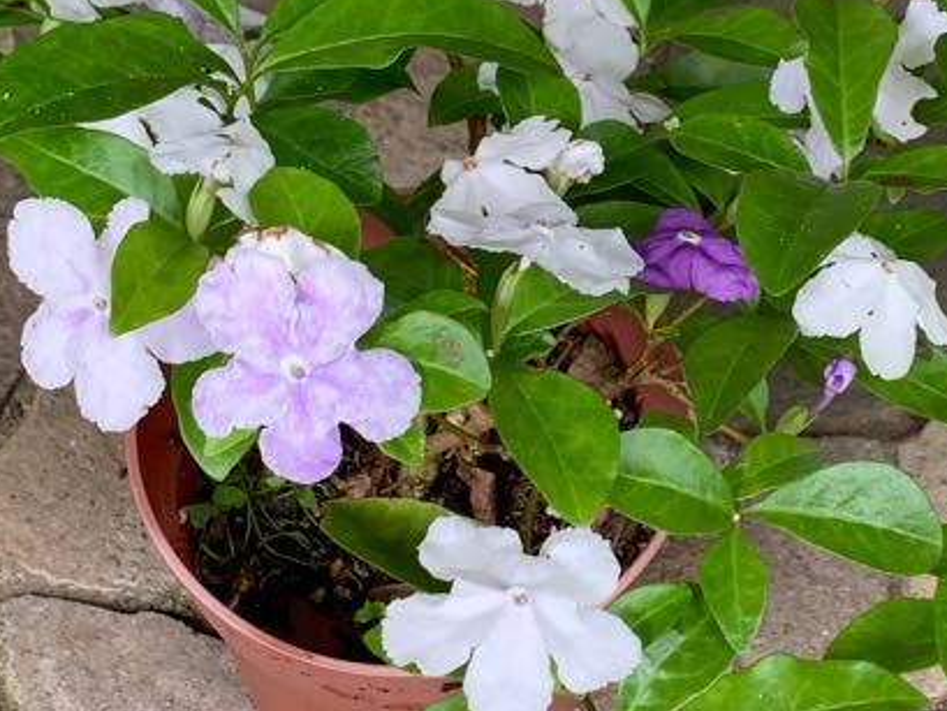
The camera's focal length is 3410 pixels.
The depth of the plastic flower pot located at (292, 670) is 98.3 cm.
